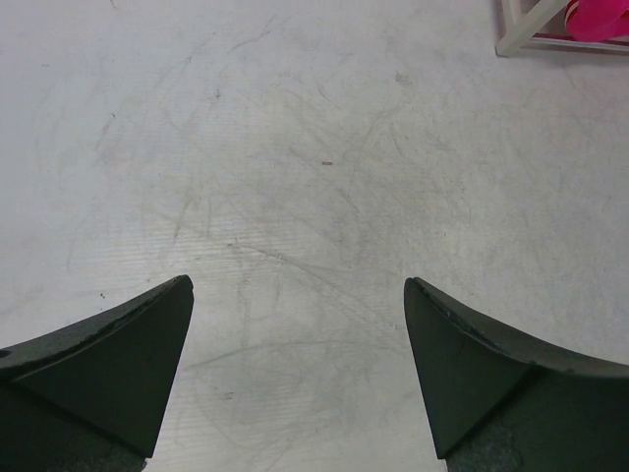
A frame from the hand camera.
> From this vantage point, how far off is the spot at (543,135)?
0.434 m.
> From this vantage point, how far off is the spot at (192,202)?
0.349 m.
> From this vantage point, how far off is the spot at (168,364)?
0.124 m.
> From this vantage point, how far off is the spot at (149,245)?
0.337 m.
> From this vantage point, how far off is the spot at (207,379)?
0.329 m.
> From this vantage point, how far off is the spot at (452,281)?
0.385 m.
